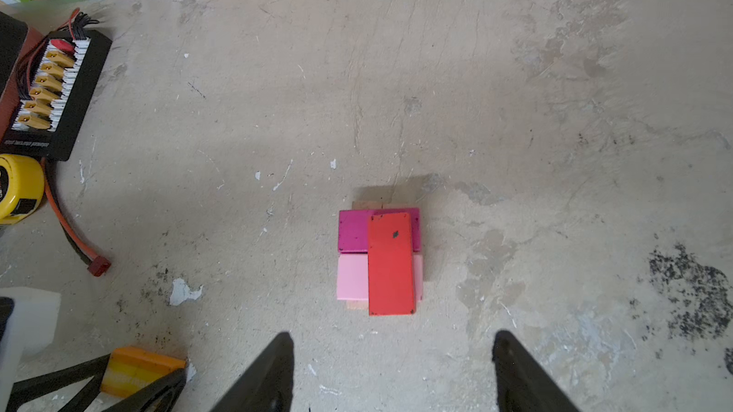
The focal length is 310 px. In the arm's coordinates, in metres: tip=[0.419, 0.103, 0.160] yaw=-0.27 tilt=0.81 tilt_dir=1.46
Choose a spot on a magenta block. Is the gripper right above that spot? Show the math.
Magenta block: pixel (354, 217)
Spot straight below the gripper: (420, 311)
Gap right in the picture ≈ -0.045 m
Gap up in the picture ≈ 0.061 m
Picture right, in the arm's axes = (cos(yaw), sin(yaw)) = (cos(-0.27), sin(-0.27)) = (0.964, -0.267)
Picture up, in the arm's axes = (-sin(yaw), cos(yaw)) = (0.267, 0.964)
Move = gap right × picture right + gap up × picture up = -0.045 × (0.964, -0.267) + 0.061 × (0.267, 0.964) = (-0.027, 0.071) m
Goal = tip + move = (0.419, 0.103) + (-0.027, 0.071) = (0.392, 0.174) m
Length of the move = √((-0.027)² + 0.071²) = 0.076 m
Lined up (within 0.02 m)? 0.076 ≥ 0.02, so no
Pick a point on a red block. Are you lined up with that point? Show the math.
Red block: pixel (390, 271)
Spot straight below the gripper: (420, 311)
Gap right in the picture ≈ -0.015 m
Gap up in the picture ≈ 0.025 m
Picture right, in the arm's axes = (cos(yaw), sin(yaw)) = (cos(-0.27), sin(-0.27)) = (0.964, -0.267)
Picture up, in the arm's axes = (-sin(yaw), cos(yaw)) = (0.267, 0.964)
Move = gap right × picture right + gap up × picture up = -0.015 × (0.964, -0.267) + 0.025 × (0.267, 0.964) = (-0.008, 0.028) m
Goal = tip + move = (0.419, 0.103) + (-0.008, 0.028) = (0.411, 0.131) m
Length of the move = √((-0.008)² + 0.028²) = 0.029 m
Lined up (within 0.02 m)? 0.029 ≥ 0.02, so no
